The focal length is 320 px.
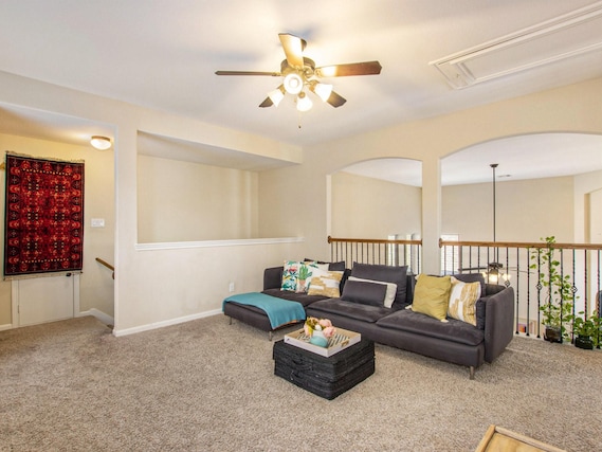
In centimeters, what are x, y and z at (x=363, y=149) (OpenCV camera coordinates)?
(102, -124, 523)

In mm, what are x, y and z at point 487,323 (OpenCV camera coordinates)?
(1639, 858, 2840)

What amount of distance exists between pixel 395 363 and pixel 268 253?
3.15m

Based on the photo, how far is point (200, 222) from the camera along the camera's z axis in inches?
245

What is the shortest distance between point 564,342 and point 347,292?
2.48 m

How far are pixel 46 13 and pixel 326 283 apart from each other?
3.85 metres

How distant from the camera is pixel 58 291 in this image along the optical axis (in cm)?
469

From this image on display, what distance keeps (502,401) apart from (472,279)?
4.11 ft

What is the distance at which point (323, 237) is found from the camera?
579cm

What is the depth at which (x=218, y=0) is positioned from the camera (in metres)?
2.17

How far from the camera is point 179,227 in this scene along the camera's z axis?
19.4 ft

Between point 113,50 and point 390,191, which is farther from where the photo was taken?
point 390,191

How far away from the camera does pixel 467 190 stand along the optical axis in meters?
9.85

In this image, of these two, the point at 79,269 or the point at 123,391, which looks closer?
the point at 123,391

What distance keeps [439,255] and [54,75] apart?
4998 millimetres

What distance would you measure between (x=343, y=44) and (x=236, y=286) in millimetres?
3880

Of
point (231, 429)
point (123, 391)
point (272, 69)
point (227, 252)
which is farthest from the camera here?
point (227, 252)

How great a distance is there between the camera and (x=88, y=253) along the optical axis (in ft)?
16.2

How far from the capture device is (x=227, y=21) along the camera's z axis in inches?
94.3

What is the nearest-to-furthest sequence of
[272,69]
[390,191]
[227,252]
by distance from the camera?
[272,69] < [227,252] < [390,191]

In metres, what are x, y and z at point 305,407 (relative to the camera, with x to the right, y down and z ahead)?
(0.03, 1.34, 2.37)

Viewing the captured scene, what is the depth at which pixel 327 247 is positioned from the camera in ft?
18.9

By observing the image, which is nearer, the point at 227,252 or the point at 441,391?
the point at 441,391
